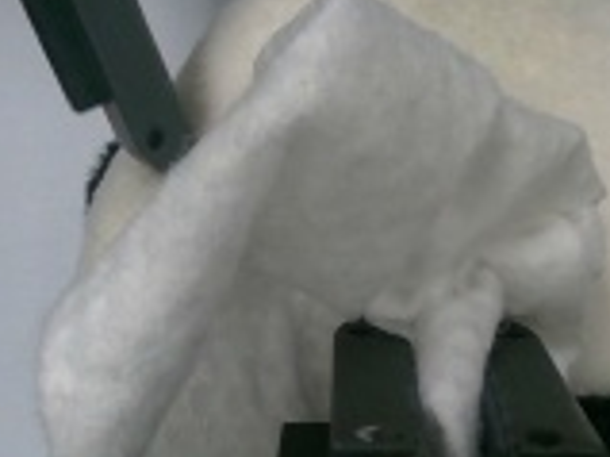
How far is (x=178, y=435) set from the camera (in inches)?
3.82

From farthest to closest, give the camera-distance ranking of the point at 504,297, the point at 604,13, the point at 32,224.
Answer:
1. the point at 32,224
2. the point at 604,13
3. the point at 504,297

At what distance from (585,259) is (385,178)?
0.085 feet

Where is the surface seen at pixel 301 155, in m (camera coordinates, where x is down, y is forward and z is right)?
(-0.007, 0.086, 0.000)

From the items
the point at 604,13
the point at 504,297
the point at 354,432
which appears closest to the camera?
the point at 354,432

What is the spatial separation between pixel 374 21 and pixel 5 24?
0.21 m

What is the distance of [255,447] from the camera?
0.10 metres

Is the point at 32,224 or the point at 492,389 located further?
the point at 32,224

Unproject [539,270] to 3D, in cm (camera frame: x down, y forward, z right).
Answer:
(0.5, 9.5, 2.7)

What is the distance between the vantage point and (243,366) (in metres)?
0.10

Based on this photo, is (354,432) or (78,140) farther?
(78,140)

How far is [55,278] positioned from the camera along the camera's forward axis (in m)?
0.23

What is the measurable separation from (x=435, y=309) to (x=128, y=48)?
60 millimetres

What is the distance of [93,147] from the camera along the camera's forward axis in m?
0.25

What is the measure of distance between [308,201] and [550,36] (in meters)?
0.06

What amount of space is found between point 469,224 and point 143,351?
0.04m

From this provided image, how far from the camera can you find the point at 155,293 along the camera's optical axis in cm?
8.5

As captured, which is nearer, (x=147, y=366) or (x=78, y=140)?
(x=147, y=366)

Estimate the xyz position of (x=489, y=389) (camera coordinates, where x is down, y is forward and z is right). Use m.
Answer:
(0.017, 0.085, 0.019)

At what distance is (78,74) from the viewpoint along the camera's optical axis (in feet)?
0.42

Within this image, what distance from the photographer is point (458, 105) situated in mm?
89

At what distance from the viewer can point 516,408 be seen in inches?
3.10

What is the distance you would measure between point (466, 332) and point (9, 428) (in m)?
0.16
